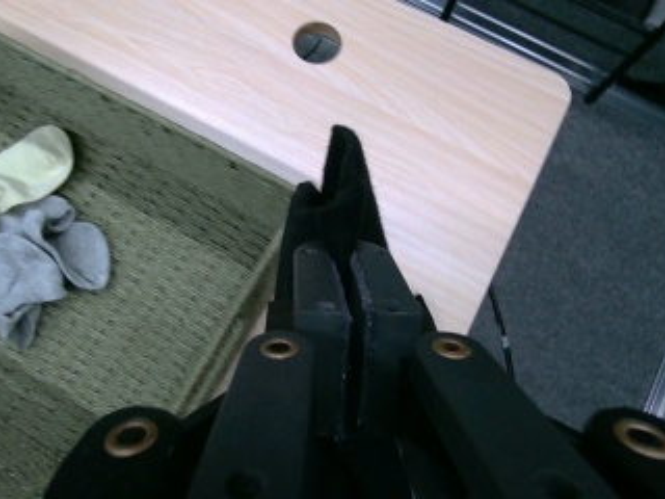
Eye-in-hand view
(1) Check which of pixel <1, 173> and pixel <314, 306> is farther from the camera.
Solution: pixel <1, 173>
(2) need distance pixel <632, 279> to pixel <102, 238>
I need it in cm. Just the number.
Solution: 115.9
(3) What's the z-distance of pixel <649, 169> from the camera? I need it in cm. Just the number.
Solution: 117.1
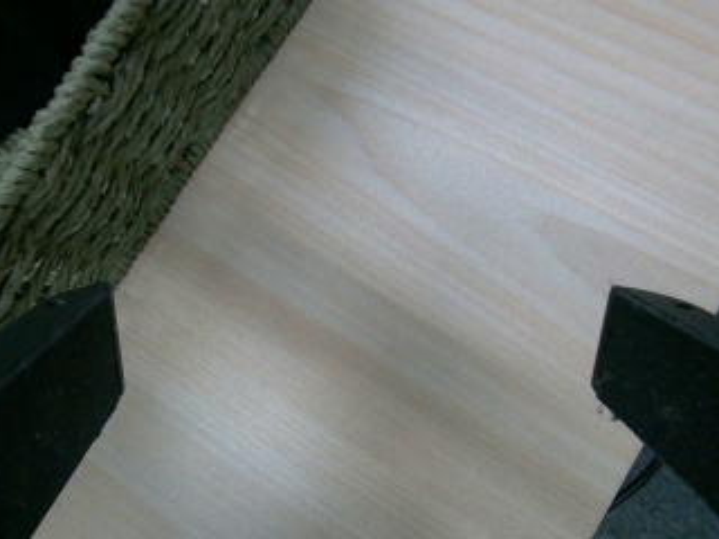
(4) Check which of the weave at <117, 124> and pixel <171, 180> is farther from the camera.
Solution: pixel <171, 180>
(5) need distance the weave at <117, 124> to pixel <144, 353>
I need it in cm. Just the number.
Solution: 8.0
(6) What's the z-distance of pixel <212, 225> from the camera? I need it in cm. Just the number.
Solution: 16.6
